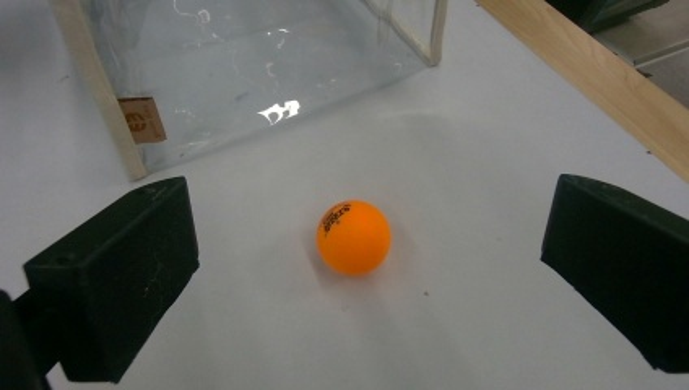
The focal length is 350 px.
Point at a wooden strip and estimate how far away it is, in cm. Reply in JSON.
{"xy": [587, 73], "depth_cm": 32.2}
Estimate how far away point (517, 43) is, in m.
0.312
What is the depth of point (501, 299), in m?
0.196
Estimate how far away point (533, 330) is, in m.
0.189
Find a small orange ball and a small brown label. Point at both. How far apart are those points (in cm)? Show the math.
Small orange ball: pixel (353, 239), depth ≈ 17.7 cm
Small brown label: pixel (140, 122), depth ≈ 20.1 cm
Offset across the image ≈ 13.7 cm
Depth offset = 20.1 - 17.7 = 2.4 cm
Total distance = sqrt(offset across the image^2 + depth offset^2) = sqrt(13.7^2 + 2.4^2) = 13.9 cm
